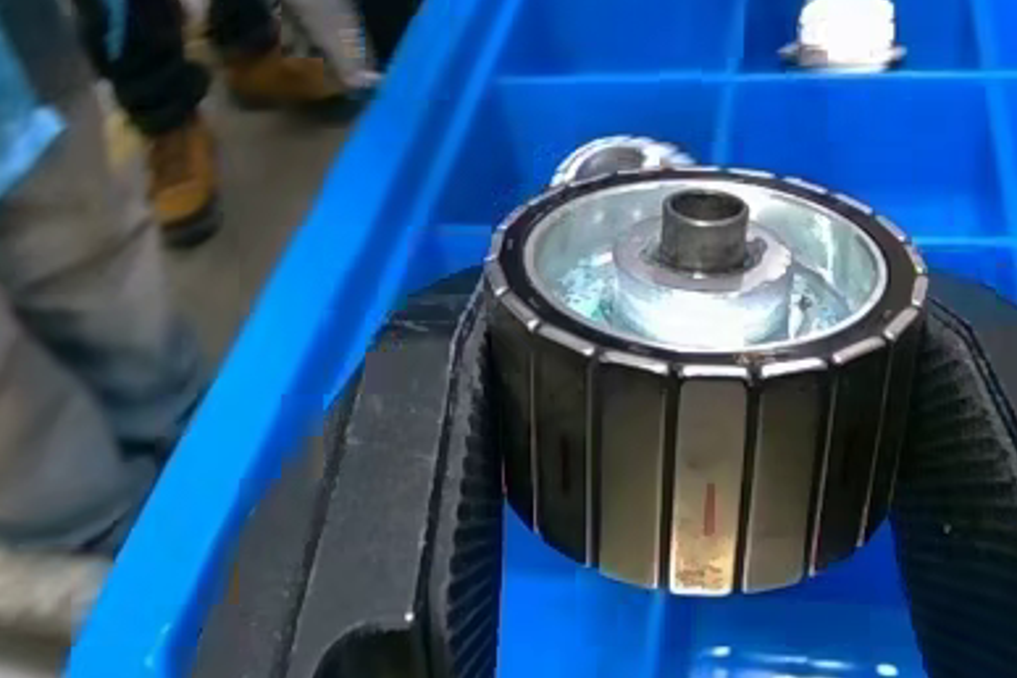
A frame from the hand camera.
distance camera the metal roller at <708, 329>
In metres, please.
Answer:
Approx. 0.079 metres.
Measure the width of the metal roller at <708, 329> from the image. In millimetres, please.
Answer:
Approx. 32 millimetres.
